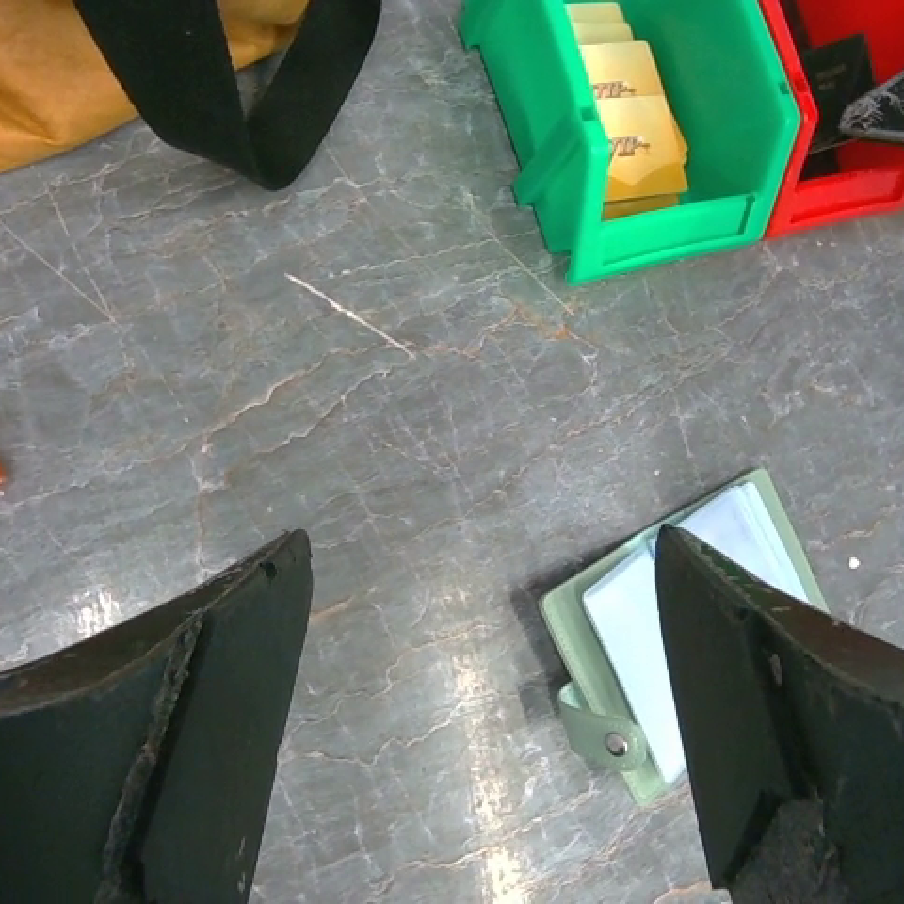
Question: Tell me if the gripper is on the right or left side of the green bin near (733, 104) as shown in the photo.
Answer: left

Question: Moving 0.13 metres along the pointing direction, do the gripper's fingertips overshoot the green bin near (733, 104)?
Answer: no

